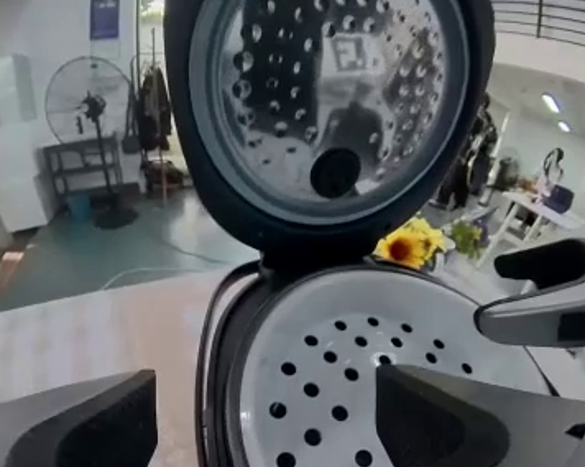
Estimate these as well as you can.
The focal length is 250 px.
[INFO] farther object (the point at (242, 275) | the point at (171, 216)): The point at (171, 216)
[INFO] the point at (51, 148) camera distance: 1718 millimeters
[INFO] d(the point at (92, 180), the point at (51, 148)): 541 millimeters
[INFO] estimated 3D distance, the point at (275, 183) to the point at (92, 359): 364 millimeters
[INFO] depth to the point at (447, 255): 536 millimeters
